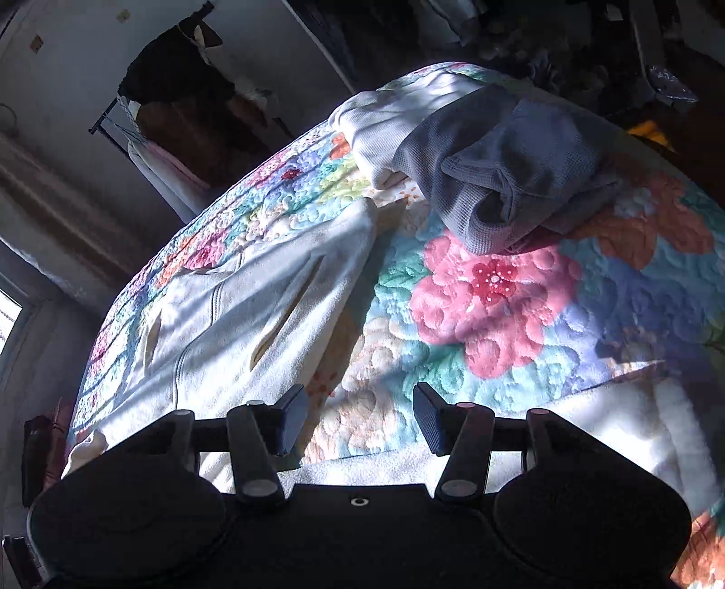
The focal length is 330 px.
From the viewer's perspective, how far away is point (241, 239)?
0.612 metres

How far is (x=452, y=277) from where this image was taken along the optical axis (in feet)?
0.997

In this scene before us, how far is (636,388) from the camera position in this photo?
0.546 feet

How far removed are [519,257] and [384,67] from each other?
37.12 inches

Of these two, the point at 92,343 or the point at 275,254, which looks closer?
the point at 275,254

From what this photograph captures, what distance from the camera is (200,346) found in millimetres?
439

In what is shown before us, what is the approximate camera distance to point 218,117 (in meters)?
0.904

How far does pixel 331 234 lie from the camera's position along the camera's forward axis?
39.6 centimetres

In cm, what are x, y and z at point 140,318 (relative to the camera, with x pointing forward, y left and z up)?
(75.7, 57.8, -1.3)

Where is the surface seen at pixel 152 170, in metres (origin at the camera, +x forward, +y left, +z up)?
(0.922, 0.708, 0.492)

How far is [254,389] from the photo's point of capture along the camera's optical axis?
1.082ft

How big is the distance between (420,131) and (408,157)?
40mm

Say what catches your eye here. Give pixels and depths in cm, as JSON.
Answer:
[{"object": "grey waffle-knit garment", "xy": [512, 172], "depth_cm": 24.1}, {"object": "clothes rack", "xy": [181, 91], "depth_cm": 80.5}, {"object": "bare quilt", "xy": [499, 317], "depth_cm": 25.9}]

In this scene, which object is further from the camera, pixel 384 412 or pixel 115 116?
pixel 115 116

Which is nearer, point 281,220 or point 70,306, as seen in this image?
point 281,220

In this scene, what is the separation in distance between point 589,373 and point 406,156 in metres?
0.314

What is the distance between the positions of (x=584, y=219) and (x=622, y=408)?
0.554 feet

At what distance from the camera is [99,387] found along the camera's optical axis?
0.734 meters
